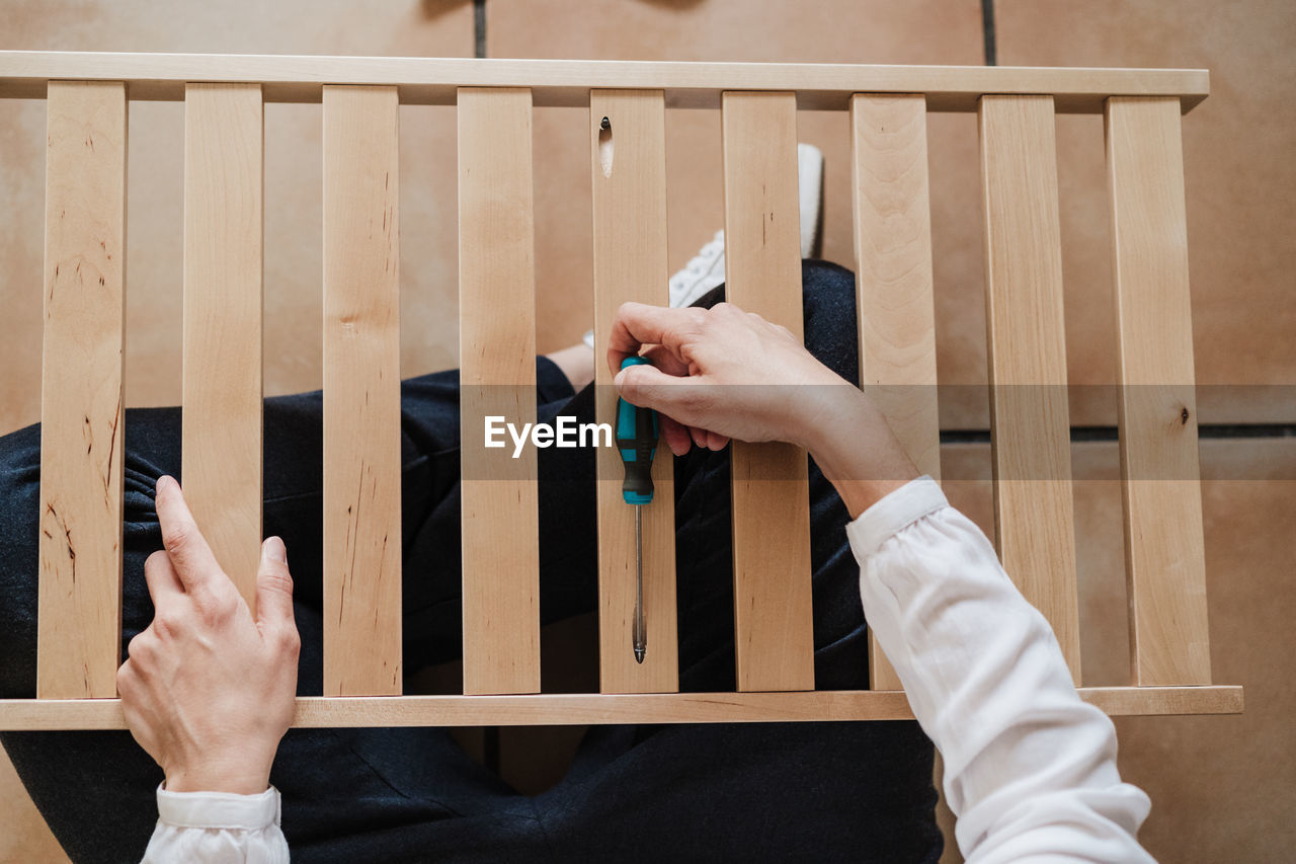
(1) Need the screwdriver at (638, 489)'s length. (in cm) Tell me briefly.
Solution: Physically, the screwdriver at (638, 489) is about 17.1 centimetres in length.
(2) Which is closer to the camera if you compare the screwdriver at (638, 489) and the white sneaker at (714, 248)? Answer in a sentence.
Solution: Out of the screwdriver at (638, 489) and the white sneaker at (714, 248), closest to the camera is the screwdriver.
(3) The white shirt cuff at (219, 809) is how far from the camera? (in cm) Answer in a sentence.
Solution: The white shirt cuff at (219, 809) has a depth from the camera of 54.4 centimetres.
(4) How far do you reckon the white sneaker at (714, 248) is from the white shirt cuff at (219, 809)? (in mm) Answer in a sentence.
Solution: Measured point to point, the white sneaker at (714, 248) and the white shirt cuff at (219, 809) are 532 millimetres apart.
